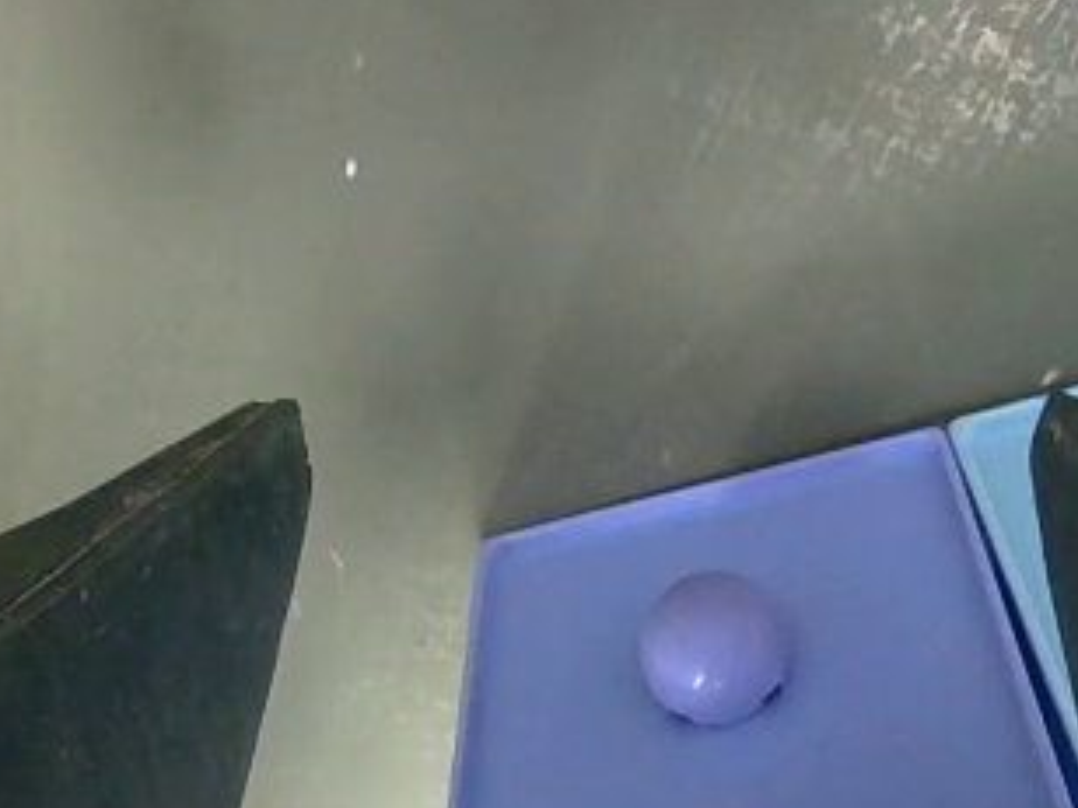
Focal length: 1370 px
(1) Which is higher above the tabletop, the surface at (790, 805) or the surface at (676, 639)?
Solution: surface at (790, 805)
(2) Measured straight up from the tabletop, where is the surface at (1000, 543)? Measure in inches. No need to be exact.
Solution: 1
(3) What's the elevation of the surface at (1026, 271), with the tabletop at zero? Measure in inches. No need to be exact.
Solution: 0
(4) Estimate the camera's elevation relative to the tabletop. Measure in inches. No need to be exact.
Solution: 6
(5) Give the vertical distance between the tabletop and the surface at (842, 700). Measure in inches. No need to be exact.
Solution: 2
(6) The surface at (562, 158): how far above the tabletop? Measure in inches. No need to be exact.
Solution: 0
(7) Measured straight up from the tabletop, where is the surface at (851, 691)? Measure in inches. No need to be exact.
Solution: 2
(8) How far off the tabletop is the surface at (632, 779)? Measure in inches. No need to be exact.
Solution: 2
